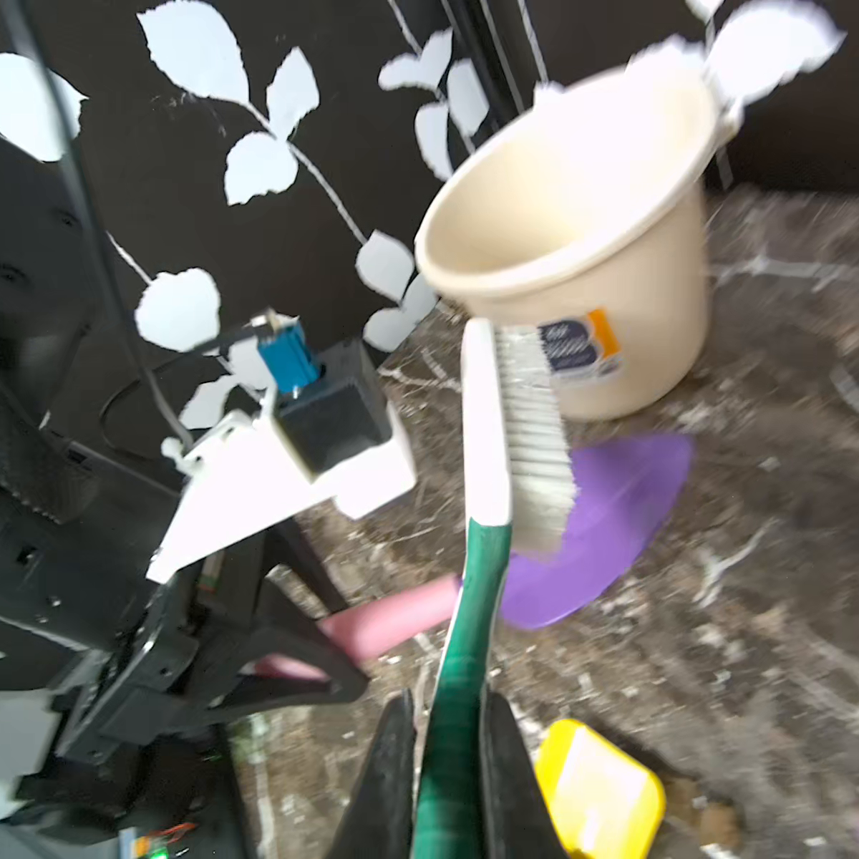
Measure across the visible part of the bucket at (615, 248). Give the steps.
Real span: about 22.3 cm
Edges: (508, 124), (708, 319)
Span in pixels = sqrt((708 - 508)^2 + (319 - 124)^2) = 279 px
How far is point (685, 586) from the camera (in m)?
0.32
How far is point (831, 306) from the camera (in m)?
0.38
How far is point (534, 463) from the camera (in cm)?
12.9
